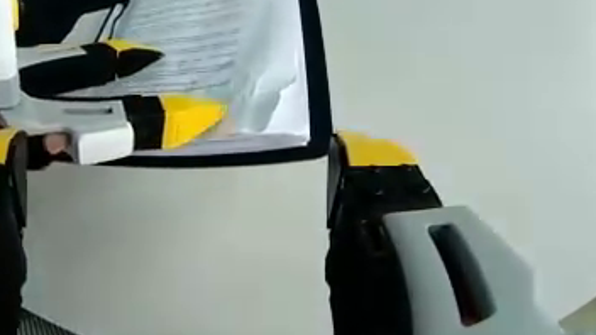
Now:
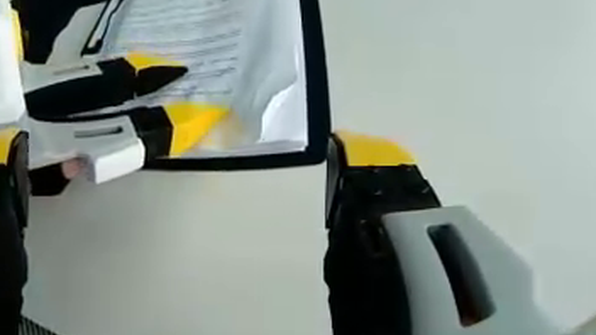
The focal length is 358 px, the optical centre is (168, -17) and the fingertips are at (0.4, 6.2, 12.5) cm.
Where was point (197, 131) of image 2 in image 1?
[193, 121]
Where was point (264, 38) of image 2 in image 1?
[263, 37]
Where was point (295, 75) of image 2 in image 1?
[295, 73]
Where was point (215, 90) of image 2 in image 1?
[214, 84]
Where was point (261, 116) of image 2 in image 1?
[260, 110]
